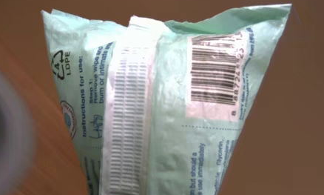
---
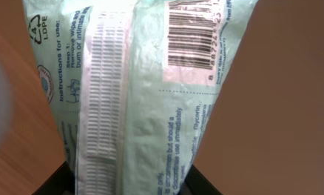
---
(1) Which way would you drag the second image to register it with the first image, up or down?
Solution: down
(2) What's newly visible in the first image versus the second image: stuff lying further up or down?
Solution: up
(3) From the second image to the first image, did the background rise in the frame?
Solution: no
